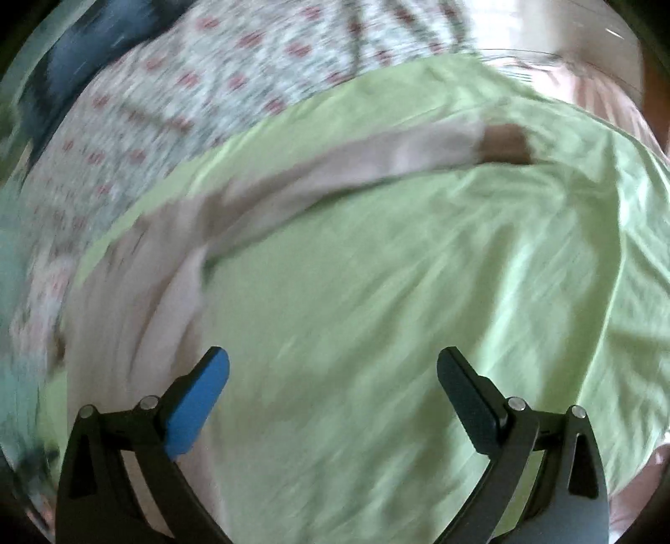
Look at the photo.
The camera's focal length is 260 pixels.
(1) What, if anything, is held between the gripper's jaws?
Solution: Nothing; they are open
(2) From where this photo was taken, how far away is point <326, 286> (centimeters)? A rough figure will do.
Solution: 21
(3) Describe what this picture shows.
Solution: Two dark gripper jaws, one with a blue pad, reach over a spread of rumpled fabrics in green, beige and other colours.
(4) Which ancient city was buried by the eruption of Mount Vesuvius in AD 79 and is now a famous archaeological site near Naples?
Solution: The city was Pompeii.
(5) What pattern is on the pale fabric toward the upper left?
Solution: It has a floral-looking print with small reddish marks scattered over it.
(6) What's the depth to the green sheet at <418, 313> (centimeters)? A rough figure will do.
Solution: 16
(7) Given point <362, 407> and point <412, 445>, return the one farther from the camera.
Solution: point <362, 407>
(8) Report the point-to-point distance between point <469, 183> and point <362, 407>. [centimeters] A rough figure will do.
Solution: 22
